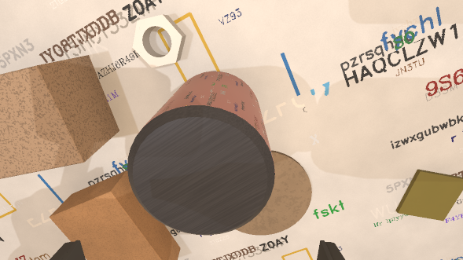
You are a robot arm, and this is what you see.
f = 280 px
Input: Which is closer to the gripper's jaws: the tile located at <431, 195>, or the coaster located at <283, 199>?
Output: coaster
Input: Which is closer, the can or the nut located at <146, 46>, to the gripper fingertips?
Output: can
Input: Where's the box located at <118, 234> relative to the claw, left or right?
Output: left
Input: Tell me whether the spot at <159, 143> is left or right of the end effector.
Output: left
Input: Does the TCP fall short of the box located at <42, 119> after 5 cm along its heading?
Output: yes
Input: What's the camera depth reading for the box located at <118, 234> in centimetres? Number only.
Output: 24.5
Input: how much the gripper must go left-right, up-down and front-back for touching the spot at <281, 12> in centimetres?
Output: 4.8 to the right, then 8.1 up, then 15.1 forward
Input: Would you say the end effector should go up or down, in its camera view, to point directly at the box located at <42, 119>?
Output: up
